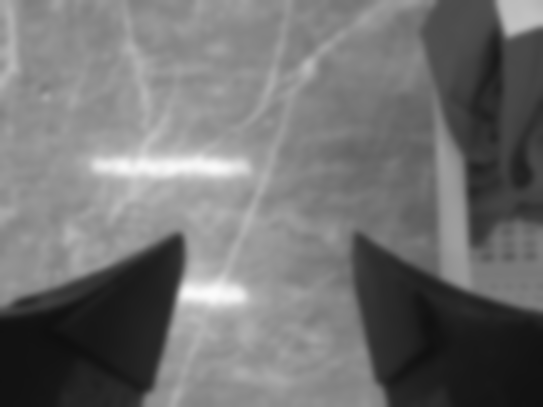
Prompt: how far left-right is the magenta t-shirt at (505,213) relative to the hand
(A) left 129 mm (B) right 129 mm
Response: B

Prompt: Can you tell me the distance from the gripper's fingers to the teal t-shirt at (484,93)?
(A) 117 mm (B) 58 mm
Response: A

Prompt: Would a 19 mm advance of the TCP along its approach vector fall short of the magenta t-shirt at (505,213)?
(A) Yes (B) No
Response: A

